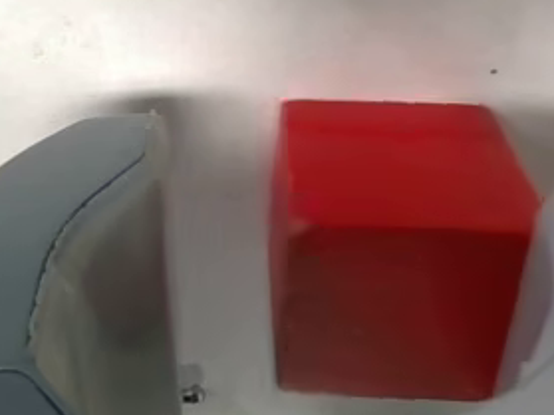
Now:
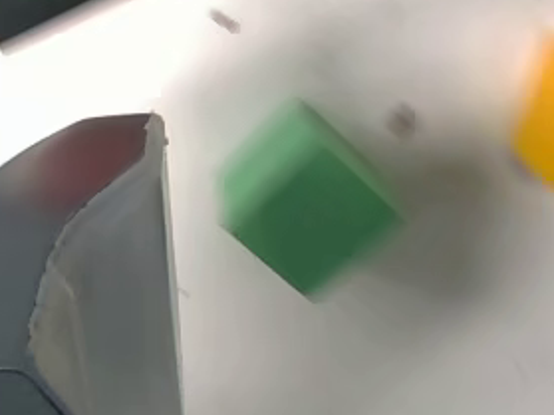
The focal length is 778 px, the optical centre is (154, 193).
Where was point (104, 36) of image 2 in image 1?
out of view
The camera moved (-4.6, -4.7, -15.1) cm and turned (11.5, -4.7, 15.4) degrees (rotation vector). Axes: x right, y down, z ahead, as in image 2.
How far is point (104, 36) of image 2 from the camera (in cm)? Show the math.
Same point in image 1: out of view, so can't triangulate
Depth by eye ≈ 25.3 cm
